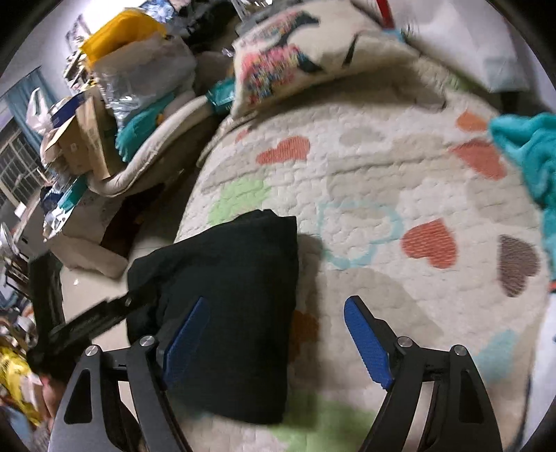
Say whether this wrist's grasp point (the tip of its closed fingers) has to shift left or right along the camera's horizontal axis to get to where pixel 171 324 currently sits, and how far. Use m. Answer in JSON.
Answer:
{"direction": "left", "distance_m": 0.049}

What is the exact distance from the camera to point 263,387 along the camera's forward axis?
12.2 cm

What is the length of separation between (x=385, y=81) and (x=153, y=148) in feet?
1.948

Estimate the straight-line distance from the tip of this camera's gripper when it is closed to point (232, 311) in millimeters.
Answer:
48

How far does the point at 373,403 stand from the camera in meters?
0.122

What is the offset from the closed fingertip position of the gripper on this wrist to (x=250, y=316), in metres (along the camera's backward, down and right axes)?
(-0.022, 0.021, -0.020)

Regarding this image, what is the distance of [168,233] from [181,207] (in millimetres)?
170

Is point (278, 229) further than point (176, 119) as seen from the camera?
No

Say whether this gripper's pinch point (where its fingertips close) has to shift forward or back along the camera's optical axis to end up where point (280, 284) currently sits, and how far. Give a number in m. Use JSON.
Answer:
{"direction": "forward", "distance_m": 0.039}

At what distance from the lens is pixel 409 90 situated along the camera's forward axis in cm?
29.6

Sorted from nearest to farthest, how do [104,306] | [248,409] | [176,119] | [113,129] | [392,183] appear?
1. [248,409]
2. [104,306]
3. [392,183]
4. [176,119]
5. [113,129]

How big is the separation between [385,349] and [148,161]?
64.0 cm

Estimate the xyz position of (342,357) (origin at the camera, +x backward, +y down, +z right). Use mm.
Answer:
(-157, 101, 57)

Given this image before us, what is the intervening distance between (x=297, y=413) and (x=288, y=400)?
0.016 m

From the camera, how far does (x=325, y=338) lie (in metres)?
0.172

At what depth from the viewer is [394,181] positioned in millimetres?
233

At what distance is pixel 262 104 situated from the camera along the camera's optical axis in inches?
14.50

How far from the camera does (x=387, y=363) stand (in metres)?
0.061

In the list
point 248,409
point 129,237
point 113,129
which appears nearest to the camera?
point 248,409

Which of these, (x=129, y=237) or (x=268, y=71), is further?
(x=129, y=237)

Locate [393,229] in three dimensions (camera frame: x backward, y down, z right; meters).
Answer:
(-0.204, -0.011, 0.127)

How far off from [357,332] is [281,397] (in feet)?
0.279

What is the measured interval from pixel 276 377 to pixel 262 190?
0.800 ft

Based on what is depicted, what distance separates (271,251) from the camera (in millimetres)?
180

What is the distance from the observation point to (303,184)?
0.283m

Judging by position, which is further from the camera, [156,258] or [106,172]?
[106,172]

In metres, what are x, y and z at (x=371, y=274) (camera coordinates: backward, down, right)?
(-0.189, 0.034, 0.092)
